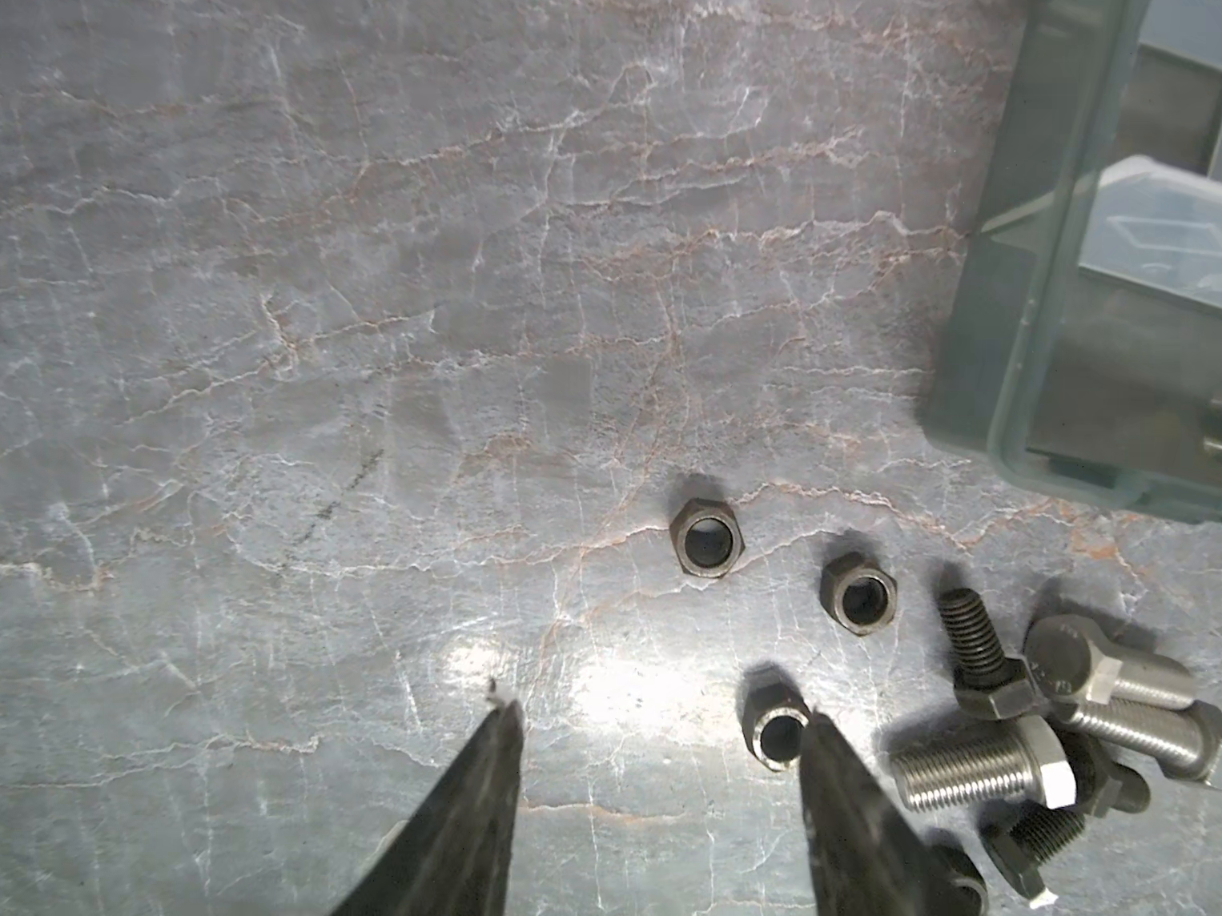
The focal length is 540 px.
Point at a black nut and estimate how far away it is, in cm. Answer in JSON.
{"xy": [703, 530], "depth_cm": 17.2}
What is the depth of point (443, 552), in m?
0.170
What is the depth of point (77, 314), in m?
0.156
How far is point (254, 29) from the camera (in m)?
0.152
